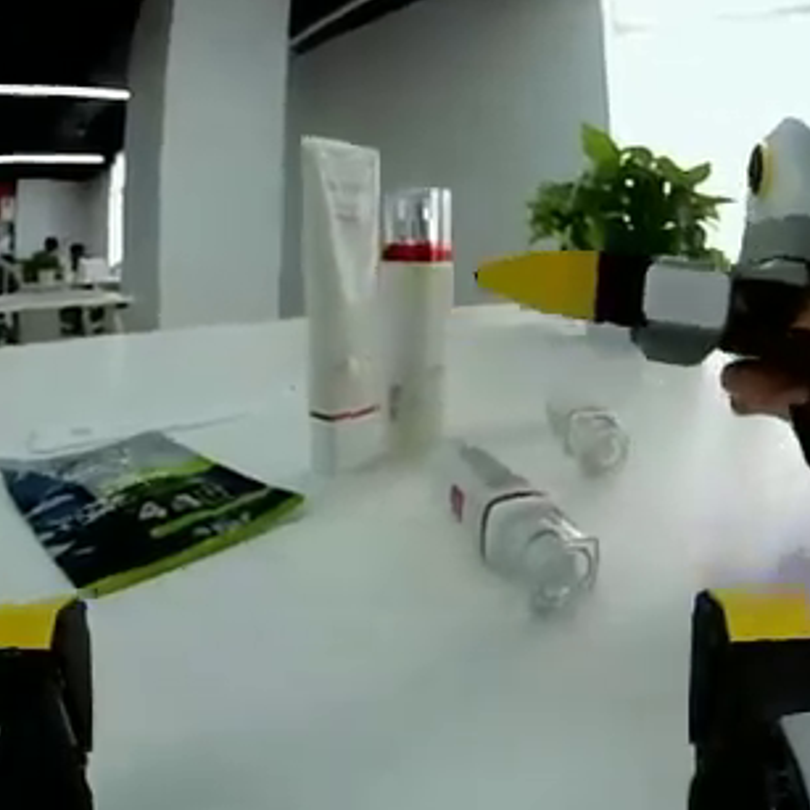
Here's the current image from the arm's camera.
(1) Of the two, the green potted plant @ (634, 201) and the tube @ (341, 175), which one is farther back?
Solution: The green potted plant
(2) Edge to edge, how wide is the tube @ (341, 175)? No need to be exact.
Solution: 39mm
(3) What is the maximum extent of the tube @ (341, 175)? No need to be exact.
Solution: 183mm
